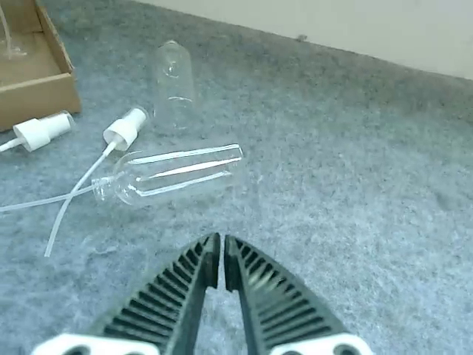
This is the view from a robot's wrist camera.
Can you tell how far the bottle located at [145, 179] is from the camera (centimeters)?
About 27.2 cm from the camera.
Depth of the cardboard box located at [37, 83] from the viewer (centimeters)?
It's roughly 26.1 cm from the lens.
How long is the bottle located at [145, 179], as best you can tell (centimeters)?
I'd say 11.8 cm.
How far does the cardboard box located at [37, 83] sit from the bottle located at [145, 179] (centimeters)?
It comes to 11.1 cm.
